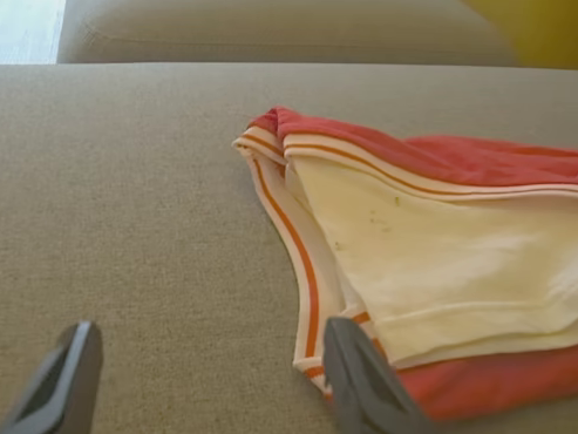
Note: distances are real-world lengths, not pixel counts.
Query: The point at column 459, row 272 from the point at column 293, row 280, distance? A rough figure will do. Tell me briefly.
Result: ~7 cm
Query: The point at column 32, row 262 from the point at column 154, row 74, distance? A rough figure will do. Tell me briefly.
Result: ~23 cm
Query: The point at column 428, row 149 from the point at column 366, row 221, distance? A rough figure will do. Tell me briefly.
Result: ~8 cm
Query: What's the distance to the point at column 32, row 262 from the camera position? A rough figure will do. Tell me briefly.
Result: Estimated at 24 cm.
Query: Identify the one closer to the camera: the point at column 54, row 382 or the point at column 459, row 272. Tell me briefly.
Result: Looks like the point at column 54, row 382.
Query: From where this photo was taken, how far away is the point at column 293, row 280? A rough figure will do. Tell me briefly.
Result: Roughly 25 cm from the viewpoint.
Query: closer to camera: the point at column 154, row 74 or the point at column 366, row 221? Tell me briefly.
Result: The point at column 366, row 221, I think.
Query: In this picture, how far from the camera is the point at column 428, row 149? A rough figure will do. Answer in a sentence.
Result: I'd estimate 32 cm.
